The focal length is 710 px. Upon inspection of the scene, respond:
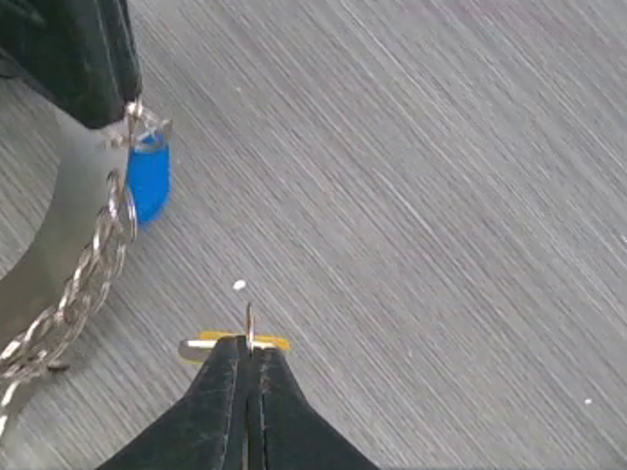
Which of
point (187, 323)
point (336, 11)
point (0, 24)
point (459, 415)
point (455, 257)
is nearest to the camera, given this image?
point (0, 24)

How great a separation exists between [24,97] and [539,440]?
27.3 cm

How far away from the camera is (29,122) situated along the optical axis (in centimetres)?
29.5

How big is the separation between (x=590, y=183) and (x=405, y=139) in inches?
4.09

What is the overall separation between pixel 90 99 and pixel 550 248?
0.251 m

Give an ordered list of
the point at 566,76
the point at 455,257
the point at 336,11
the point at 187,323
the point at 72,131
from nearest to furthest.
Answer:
the point at 72,131 → the point at 187,323 → the point at 455,257 → the point at 336,11 → the point at 566,76

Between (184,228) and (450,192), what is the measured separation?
132 mm

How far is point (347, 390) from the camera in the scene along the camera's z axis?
0.298m

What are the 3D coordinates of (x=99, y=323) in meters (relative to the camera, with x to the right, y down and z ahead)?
(-0.086, 0.036, 0.276)

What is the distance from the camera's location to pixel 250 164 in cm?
32.1

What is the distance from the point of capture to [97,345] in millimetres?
272

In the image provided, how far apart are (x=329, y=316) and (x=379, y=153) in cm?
8.7

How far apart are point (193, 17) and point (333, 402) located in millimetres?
192

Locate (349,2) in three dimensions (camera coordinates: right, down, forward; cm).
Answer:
(1.8, -11.9, 37.1)

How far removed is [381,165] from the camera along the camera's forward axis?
1.123ft

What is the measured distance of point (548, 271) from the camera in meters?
0.351

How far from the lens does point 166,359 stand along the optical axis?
279 millimetres

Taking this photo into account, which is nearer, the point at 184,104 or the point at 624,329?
the point at 184,104

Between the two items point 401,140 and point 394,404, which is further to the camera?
point 401,140

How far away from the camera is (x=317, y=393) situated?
0.294 metres

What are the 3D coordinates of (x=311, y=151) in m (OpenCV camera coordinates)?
(-0.001, -0.039, 0.333)

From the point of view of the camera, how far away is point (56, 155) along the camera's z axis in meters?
0.294

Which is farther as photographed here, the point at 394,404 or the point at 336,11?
the point at 336,11
